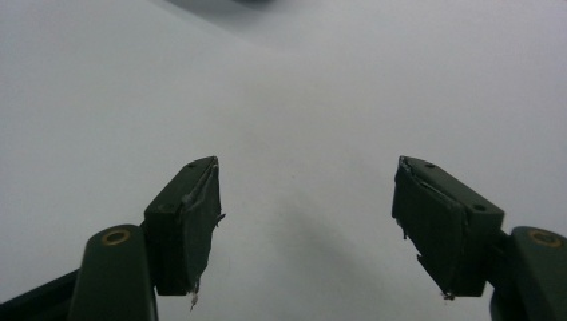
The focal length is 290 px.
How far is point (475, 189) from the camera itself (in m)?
0.164

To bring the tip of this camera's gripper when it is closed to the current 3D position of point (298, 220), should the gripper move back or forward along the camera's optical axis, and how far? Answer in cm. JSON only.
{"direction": "forward", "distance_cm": 3.3}

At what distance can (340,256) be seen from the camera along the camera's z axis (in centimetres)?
13.8

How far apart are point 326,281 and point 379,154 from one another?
7.8 cm

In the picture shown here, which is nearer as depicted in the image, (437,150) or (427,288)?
(427,288)

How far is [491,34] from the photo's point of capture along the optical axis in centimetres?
24.0

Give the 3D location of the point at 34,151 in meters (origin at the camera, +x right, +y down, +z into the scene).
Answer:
(-0.128, -0.004, 0.148)

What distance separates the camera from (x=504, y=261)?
2.55 inches

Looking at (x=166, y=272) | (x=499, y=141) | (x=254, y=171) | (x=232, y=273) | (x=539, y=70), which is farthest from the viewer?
(x=539, y=70)

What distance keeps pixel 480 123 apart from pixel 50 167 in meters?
0.252

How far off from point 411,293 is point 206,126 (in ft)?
0.443

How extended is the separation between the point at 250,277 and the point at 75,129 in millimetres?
124

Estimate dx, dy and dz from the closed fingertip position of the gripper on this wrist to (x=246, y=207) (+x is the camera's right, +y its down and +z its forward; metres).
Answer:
(-0.027, 0.017, 0.033)

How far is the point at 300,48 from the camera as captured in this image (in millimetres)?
207

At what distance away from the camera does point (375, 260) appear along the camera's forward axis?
0.139 m

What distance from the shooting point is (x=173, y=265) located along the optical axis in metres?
0.070

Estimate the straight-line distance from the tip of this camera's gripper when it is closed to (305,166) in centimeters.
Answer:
4.8

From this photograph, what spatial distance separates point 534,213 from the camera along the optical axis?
0.524ft

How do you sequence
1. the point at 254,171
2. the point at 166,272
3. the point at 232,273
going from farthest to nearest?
the point at 254,171
the point at 232,273
the point at 166,272

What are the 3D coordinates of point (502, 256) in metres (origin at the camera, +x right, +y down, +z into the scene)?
(0.050, 0.022, 0.065)

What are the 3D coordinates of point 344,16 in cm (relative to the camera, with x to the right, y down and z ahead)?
(4.9, -11.5, 23.2)

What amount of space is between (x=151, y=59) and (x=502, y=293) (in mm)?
206

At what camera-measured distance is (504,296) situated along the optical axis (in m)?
0.063

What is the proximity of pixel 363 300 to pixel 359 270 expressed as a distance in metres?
0.013

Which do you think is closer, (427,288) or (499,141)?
(427,288)

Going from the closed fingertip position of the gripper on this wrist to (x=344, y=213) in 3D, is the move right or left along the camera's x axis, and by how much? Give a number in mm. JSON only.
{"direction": "right", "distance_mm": 23}

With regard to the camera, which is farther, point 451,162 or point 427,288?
point 451,162
